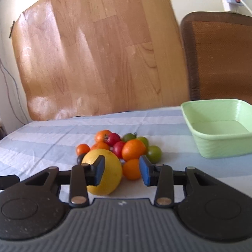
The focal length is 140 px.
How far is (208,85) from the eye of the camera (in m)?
0.385

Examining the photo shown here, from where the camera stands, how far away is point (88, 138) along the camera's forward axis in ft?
1.172

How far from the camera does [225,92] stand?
37.4 cm

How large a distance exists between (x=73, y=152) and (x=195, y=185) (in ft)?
0.943

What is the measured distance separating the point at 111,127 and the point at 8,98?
0.693 metres

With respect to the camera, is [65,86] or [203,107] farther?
[65,86]

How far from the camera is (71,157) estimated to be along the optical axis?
0.288 m

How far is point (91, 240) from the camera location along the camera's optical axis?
3.5 cm

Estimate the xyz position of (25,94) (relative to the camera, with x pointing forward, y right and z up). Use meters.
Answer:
(0.639, -0.549, 0.170)

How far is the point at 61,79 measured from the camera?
536 mm

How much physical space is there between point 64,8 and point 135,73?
1.271 ft

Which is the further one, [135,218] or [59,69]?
[59,69]

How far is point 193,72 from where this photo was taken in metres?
0.384

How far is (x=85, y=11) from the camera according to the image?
0.378 meters

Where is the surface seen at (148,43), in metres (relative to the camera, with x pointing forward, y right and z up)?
(0.391, 0.070, 0.255)

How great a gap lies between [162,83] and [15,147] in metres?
0.535

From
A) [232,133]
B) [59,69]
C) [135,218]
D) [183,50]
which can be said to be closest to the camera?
[135,218]
